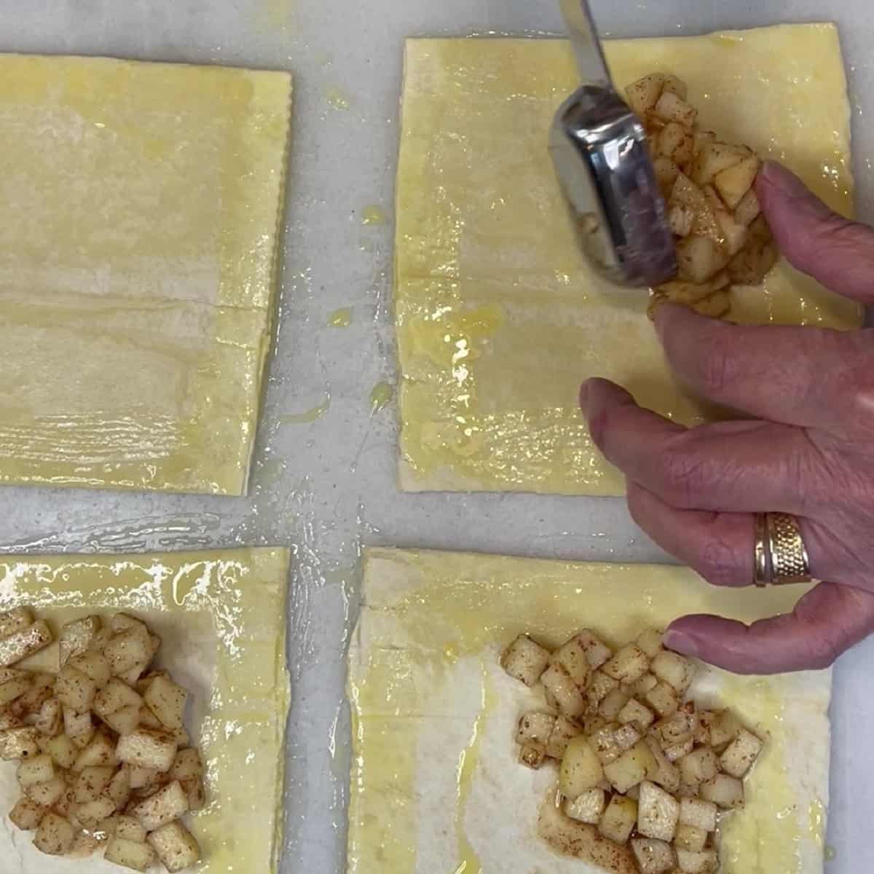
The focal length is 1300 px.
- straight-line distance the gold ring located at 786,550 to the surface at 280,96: 19 cm
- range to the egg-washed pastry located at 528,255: 37 cm
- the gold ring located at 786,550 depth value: 32 cm
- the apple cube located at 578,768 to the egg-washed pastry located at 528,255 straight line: 14 cm
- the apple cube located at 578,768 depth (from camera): 35 cm
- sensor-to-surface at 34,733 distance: 35 cm
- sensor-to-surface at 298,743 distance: 38 cm
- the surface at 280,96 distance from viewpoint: 38 cm
